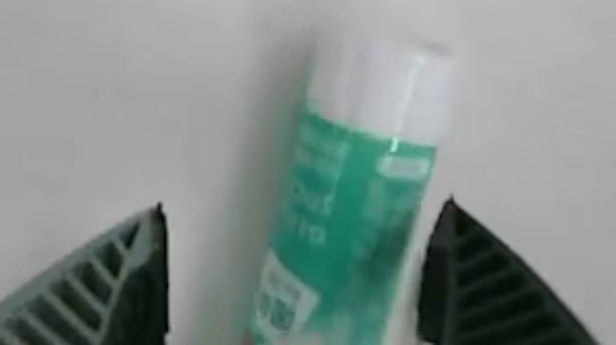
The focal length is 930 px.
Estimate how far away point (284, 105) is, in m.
0.148
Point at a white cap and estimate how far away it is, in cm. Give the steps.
Pixel: (380, 85)
Opposite edges: (313, 66), (448, 100)
Size in pixels = √((448 − 313)² + (100 − 66)²) = 139 px
True size ≈ 2.0 cm
Depth = focal length × true size / size in pixels = 930 × 2.0 / 139 = 13.4 cm
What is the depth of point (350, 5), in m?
0.146
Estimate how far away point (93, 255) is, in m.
0.115
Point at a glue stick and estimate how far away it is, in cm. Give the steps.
Pixel: (372, 126)
Opposite edges: (256, 288), (387, 322)
Size in pixels = √((387 − 256)² + (322 − 288)²) = 135 px
True size ≈ 2.0 cm
Depth = focal length × true size / size in pixels = 930 × 2.0 / 135 = 13.8 cm
